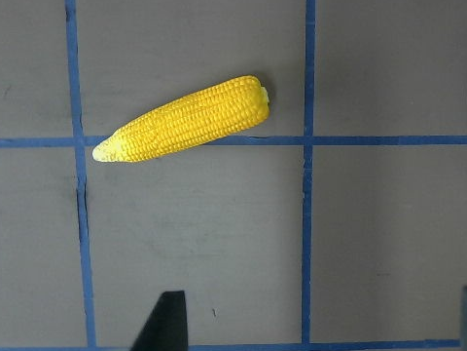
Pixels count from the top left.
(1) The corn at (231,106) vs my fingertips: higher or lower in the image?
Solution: higher
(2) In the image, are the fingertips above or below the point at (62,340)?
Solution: above
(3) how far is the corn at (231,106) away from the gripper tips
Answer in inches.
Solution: 11.1 inches
